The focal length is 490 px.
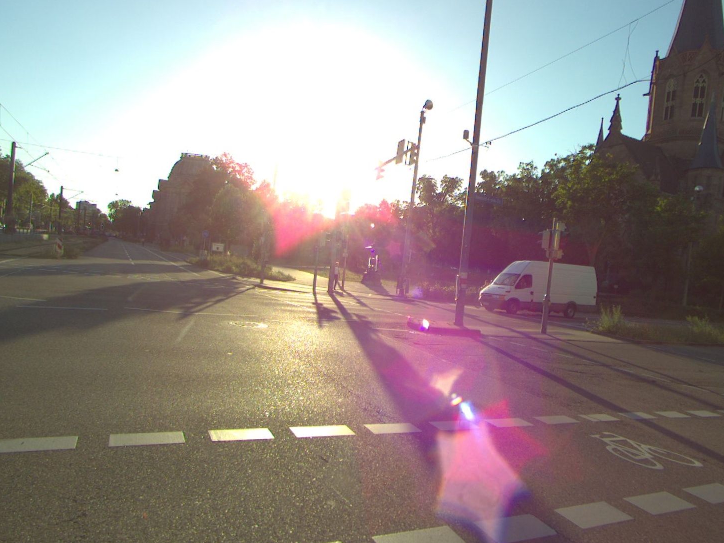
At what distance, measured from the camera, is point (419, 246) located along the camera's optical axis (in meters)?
78.8

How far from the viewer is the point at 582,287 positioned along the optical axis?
25908mm

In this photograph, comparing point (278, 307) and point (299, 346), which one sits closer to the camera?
point (299, 346)

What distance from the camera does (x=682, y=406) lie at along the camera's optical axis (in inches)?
280

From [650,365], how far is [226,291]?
13927mm

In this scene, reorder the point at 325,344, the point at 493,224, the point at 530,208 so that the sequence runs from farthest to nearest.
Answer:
the point at 493,224 → the point at 530,208 → the point at 325,344

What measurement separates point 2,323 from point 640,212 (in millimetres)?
39434

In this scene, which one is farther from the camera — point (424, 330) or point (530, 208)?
point (530, 208)

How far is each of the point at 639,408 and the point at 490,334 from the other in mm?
6758

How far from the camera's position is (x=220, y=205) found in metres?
51.8

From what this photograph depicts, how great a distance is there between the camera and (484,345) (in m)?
11.0

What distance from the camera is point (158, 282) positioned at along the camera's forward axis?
747 inches

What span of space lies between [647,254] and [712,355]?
98.7 feet

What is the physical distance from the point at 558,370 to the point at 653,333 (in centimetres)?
991

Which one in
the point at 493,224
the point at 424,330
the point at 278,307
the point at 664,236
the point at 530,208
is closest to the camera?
the point at 424,330

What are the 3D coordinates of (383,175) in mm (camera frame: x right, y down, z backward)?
(969, -4133, -22225)

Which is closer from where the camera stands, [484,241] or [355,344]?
[355,344]

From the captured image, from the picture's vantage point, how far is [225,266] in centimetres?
3715

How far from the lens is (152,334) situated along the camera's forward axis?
8.09m

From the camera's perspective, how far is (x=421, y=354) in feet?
29.6

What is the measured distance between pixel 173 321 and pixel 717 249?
166 ft

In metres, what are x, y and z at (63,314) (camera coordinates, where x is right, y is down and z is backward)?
(-5.37, 0.74, -9.16)

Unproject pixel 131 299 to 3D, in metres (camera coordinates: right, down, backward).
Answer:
(-5.73, 0.66, -12.60)
